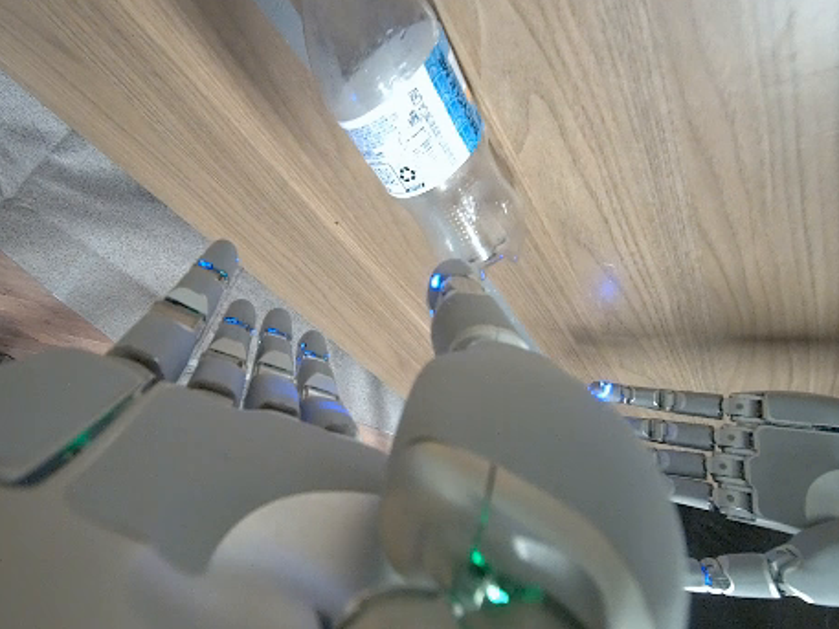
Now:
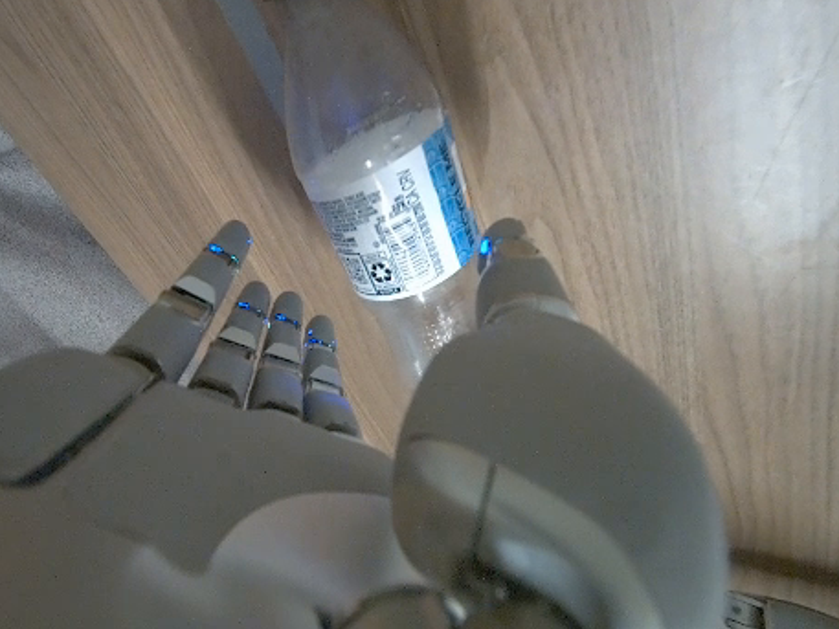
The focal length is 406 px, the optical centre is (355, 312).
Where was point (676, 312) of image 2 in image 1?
[662, 148]
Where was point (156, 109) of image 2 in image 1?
[189, 70]
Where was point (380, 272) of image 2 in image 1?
[407, 174]
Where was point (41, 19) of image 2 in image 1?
[76, 13]
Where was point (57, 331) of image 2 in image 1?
[147, 280]
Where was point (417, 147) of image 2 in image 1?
[420, 67]
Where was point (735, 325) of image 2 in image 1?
[713, 148]
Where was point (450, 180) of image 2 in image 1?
[451, 85]
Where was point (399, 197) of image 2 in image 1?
[412, 111]
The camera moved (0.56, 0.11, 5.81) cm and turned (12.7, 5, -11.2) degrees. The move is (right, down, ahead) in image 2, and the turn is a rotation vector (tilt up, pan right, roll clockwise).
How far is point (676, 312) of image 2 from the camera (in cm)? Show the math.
Match in image 1: (662, 148)
Lens distortion: small, but non-square pixels can throw off triangulation
Depth by eye ≈ 19.7 cm
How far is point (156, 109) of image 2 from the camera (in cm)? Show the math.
Match in image 1: (189, 70)
Lens distortion: small, but non-square pixels can throw off triangulation
Depth by eye ≈ 25.1 cm
